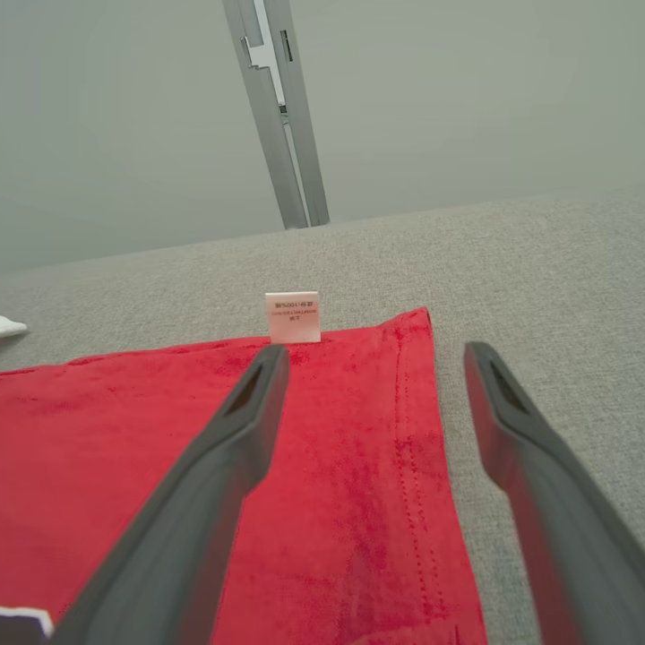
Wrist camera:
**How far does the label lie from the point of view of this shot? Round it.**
The camera is 0.22 metres from the label.

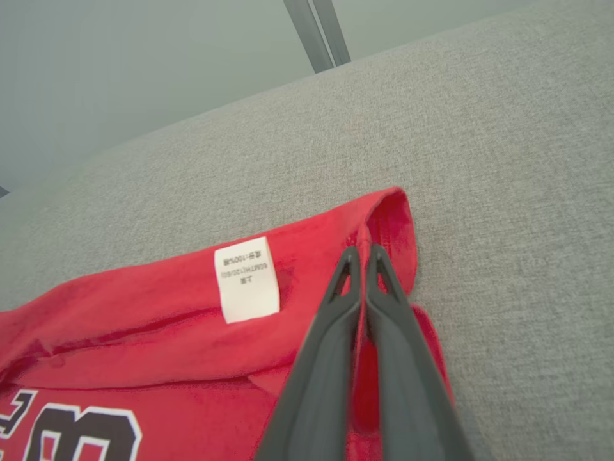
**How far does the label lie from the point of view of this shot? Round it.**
The camera is 0.13 metres from the label.

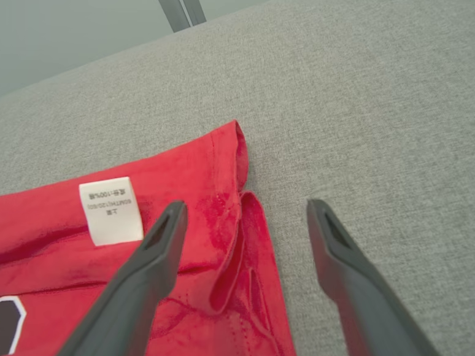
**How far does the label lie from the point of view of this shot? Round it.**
The camera is 0.14 metres from the label.

